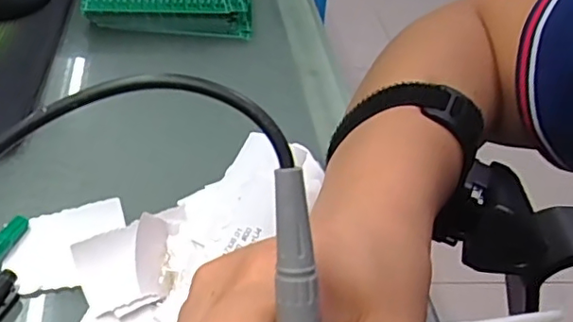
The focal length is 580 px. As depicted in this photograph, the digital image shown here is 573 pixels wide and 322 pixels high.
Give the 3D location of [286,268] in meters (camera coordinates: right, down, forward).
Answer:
(0.000, 0.024, 0.131)

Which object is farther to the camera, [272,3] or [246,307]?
[272,3]

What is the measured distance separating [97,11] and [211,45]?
0.083m

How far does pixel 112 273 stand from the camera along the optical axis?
243 mm

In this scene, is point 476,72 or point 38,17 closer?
point 476,72

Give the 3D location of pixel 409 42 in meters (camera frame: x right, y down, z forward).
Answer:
(0.071, -0.069, 0.348)

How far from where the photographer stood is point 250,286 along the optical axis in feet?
0.468

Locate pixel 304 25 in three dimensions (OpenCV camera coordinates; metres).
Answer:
(0.013, -0.104, 0.452)

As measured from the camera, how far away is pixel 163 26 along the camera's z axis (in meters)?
0.414

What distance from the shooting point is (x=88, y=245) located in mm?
241

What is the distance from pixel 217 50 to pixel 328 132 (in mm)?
108

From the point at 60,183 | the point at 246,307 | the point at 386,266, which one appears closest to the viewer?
the point at 246,307

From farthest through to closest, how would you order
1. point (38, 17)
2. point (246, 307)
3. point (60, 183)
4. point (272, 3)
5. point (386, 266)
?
point (272, 3) → point (38, 17) → point (60, 183) → point (386, 266) → point (246, 307)

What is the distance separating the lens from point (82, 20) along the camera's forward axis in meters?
0.403

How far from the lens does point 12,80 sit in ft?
1.155

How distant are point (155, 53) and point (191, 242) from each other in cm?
18.2

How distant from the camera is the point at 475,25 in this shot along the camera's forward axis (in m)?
0.354

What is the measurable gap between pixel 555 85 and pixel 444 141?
8.1 centimetres

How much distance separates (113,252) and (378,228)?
0.389 feet

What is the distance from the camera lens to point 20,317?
238mm

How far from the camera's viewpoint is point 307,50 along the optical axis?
423 mm
